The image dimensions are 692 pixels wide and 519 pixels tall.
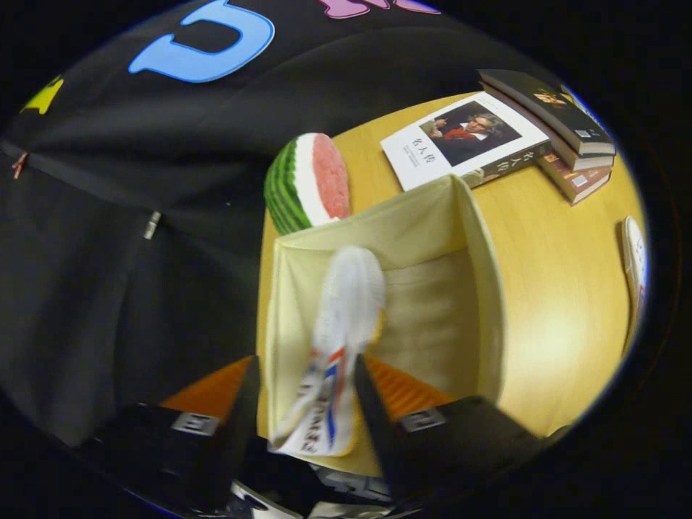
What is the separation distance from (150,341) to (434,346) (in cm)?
82.2

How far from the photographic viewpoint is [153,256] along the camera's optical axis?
642 mm

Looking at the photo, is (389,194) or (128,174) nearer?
(389,194)

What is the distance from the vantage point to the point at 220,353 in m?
0.758

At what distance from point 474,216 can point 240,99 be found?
25.01 inches

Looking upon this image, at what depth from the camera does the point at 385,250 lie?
0.899 feet

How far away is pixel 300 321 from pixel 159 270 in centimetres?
73.2

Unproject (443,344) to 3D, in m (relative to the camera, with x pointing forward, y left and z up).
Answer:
(0.269, -0.130, -0.122)

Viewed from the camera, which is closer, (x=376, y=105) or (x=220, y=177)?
(x=376, y=105)

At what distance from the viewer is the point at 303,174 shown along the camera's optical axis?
0.353 meters

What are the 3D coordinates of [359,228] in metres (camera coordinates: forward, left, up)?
(0.226, -0.013, 0.035)

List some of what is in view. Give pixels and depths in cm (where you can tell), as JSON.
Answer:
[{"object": "wooden table", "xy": [561, 288]}, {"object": "open cream fabric storage box", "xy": [474, 238]}, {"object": "white shoe", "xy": [341, 317]}, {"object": "white-covered book", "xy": [463, 140], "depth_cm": 28.9}, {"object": "toy watermelon slice", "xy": [307, 184], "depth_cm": 34.8}]

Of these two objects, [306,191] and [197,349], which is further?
[197,349]

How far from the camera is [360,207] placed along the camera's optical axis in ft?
1.437

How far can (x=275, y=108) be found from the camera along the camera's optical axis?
1.607ft

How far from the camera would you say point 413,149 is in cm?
35.4

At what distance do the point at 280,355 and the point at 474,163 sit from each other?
0.373 m

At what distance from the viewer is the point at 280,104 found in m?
0.482
